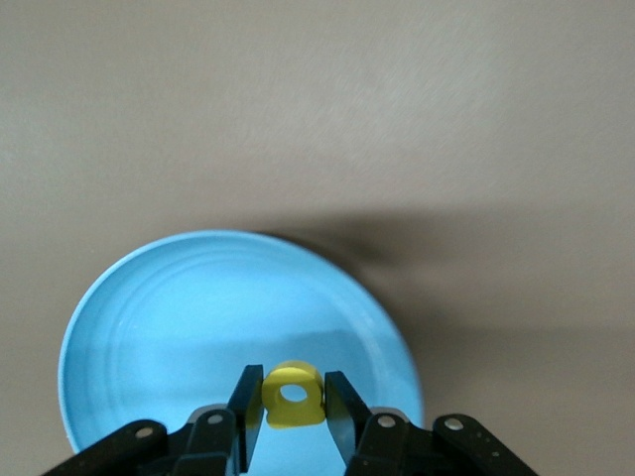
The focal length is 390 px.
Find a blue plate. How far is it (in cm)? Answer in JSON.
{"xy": [199, 304], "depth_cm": 21.3}
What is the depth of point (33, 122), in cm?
21.0
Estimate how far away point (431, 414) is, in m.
0.215
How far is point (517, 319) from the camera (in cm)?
20.0
